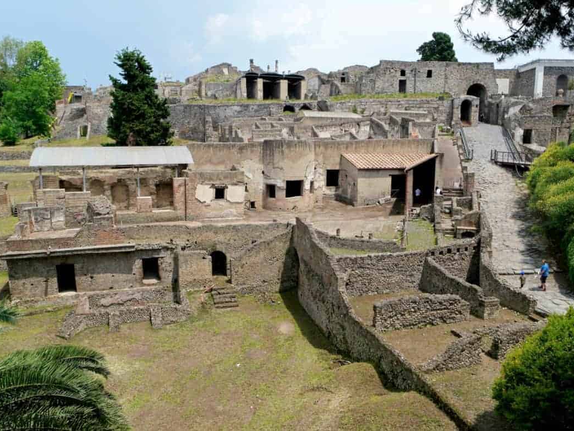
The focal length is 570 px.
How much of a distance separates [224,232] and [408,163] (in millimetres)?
11132

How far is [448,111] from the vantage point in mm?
44015

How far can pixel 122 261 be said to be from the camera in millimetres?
20933

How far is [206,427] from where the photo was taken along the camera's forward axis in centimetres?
1298

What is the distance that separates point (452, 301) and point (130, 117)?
25.4 metres

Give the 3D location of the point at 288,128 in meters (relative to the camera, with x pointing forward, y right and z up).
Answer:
(35.13, 0.12, 5.32)

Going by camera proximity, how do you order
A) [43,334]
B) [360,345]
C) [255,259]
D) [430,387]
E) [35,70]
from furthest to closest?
[35,70] → [255,259] → [43,334] → [360,345] → [430,387]

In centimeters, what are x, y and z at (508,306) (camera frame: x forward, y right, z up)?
(1640, 631, -260)

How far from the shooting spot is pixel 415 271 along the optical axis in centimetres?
1793

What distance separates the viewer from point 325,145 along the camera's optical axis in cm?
3000

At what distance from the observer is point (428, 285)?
17.6 meters

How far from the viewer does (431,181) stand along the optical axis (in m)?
30.1

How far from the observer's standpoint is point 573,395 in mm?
8945

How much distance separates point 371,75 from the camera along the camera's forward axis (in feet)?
163

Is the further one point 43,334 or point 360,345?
point 43,334

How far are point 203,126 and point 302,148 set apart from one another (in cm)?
1567

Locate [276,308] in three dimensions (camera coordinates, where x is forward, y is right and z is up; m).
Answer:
(20.28, -0.36, -3.27)

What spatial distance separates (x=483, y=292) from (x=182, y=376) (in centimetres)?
867

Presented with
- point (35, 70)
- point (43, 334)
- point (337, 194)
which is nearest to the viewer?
point (43, 334)

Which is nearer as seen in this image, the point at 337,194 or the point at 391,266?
the point at 391,266

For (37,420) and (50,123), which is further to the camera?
(50,123)

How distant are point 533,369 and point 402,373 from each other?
3271mm

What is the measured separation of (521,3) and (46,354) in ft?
41.7
